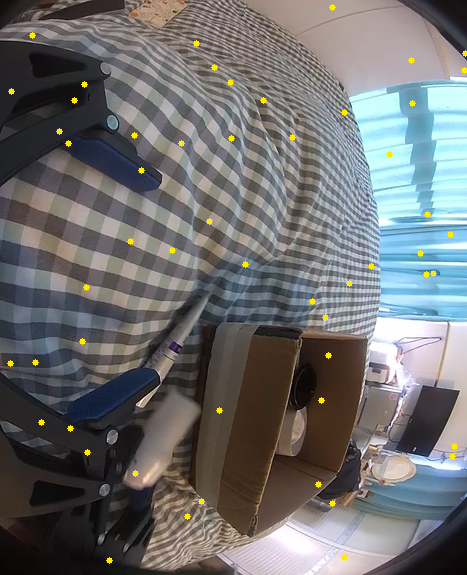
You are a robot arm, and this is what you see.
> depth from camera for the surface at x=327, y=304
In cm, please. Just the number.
33.3
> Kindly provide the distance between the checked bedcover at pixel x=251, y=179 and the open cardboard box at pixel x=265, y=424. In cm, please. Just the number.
19.3
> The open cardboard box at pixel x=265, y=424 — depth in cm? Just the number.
12.6
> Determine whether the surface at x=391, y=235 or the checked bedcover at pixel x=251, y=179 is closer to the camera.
checked bedcover at pixel x=251, y=179
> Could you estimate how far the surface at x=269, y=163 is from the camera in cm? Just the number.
18.8
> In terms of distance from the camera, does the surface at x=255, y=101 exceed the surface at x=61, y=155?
yes
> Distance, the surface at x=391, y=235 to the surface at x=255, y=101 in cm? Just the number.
218.4
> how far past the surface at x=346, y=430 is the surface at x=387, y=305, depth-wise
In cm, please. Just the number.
147.1
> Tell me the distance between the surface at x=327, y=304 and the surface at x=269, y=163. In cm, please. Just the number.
24.6
